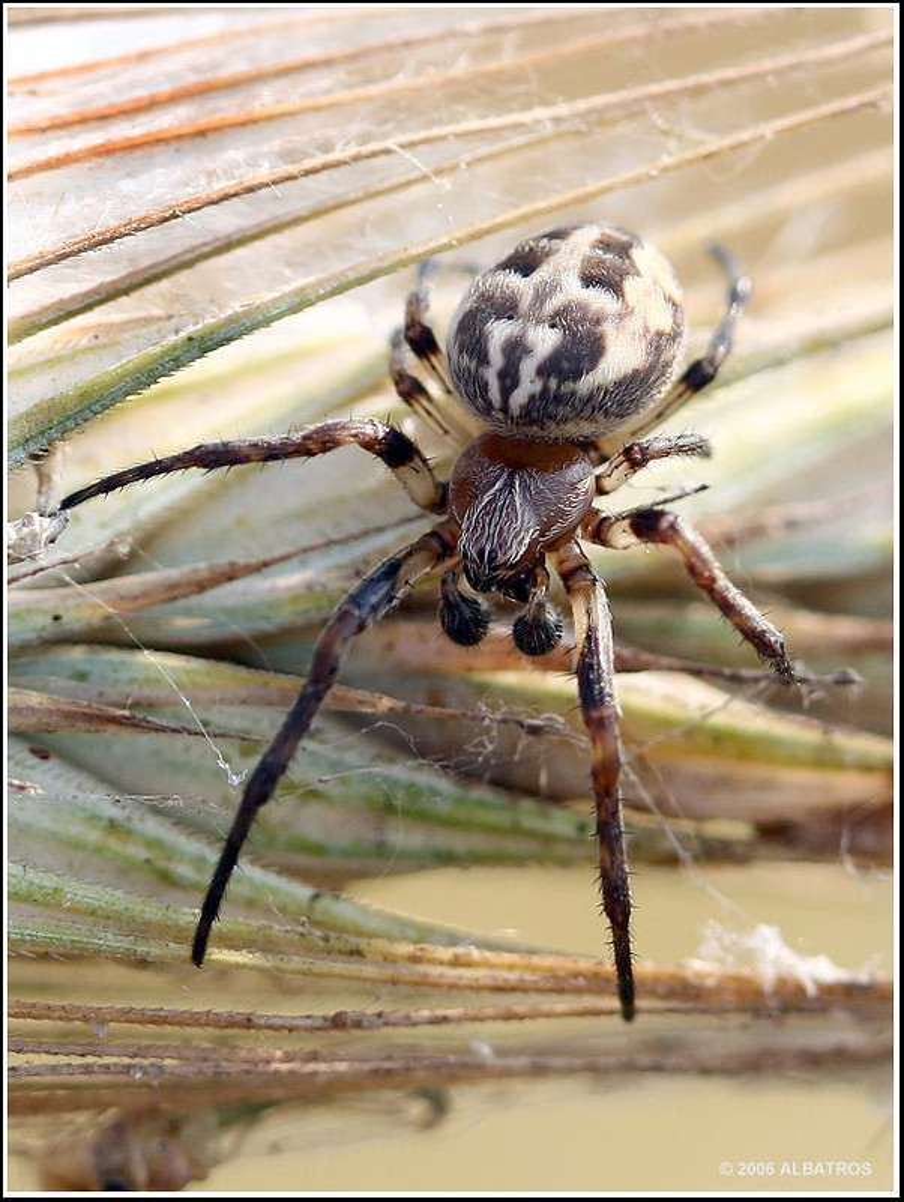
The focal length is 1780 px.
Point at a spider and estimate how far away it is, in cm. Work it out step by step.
Pixel: (518, 489)
Endpoints: (200, 963), (620, 230)
Apparent span = √((620 - 200)² + (963 - 230)²) = 845 px
Physical span ≈ 1.7 cm
Depth = focal length × physical span / apparent span = 1780 × 1.7 / 845 = 3.6 cm
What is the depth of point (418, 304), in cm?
3.8
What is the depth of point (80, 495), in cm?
3.3
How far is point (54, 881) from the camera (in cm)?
3.0
